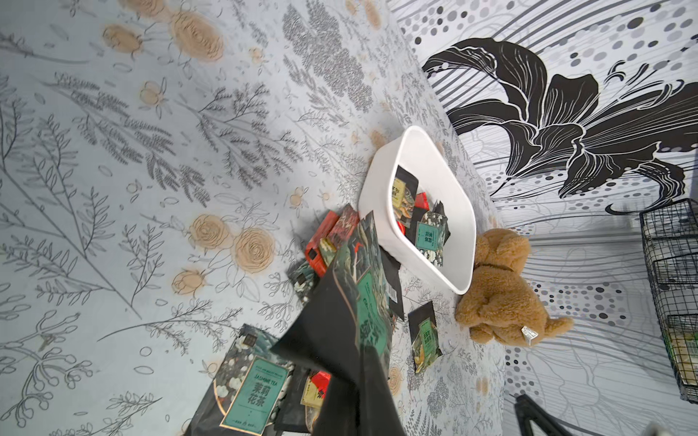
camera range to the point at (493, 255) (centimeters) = 52.7
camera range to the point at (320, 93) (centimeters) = 30.9
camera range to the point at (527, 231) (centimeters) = 84.6
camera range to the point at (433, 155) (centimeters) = 38.0
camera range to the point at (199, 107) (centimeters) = 21.1
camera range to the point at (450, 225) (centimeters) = 47.3
